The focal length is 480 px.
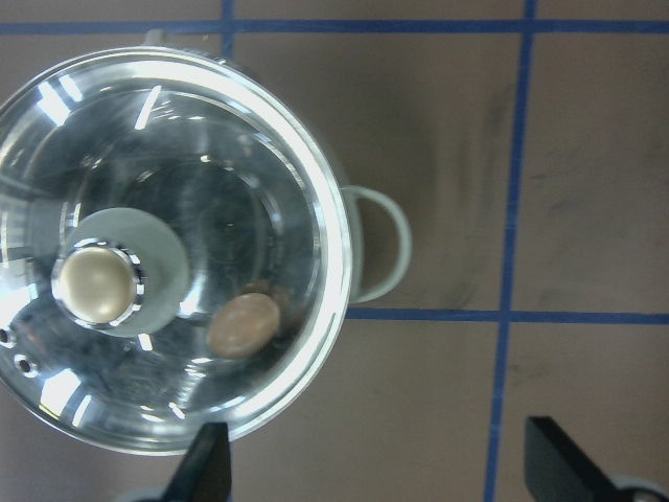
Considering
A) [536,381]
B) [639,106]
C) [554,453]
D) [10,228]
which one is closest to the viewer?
[554,453]

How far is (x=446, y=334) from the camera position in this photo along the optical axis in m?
0.419

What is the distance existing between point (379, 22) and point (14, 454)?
20.08 inches

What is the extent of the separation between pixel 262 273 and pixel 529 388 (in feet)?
0.833

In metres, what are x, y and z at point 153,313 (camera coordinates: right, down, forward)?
(-0.105, 0.037, 0.271)

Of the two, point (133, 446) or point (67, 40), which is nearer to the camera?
point (133, 446)

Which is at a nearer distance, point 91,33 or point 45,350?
point 45,350

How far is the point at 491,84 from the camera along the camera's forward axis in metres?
0.388

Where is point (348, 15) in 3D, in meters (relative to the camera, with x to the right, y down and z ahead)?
(0.006, -0.186, 0.385)

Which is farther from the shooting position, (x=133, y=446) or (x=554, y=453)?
(x=133, y=446)

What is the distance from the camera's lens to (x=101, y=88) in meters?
0.286

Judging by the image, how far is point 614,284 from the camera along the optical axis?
40.7 centimetres

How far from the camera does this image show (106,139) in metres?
0.318

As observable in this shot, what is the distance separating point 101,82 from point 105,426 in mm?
212

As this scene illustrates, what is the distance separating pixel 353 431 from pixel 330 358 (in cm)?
7.1

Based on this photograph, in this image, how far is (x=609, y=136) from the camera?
390 millimetres

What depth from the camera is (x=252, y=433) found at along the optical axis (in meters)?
0.440

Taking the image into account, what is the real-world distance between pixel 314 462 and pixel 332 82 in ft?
1.099

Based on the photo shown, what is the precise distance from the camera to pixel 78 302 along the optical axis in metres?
0.246

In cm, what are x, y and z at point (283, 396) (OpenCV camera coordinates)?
(-3.6, 9.3, 30.1)

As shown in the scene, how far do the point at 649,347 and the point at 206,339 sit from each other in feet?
1.210

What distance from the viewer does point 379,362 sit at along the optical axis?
16.71 inches

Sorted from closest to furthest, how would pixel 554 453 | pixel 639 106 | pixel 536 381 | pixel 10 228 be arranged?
pixel 554 453 → pixel 10 228 → pixel 639 106 → pixel 536 381
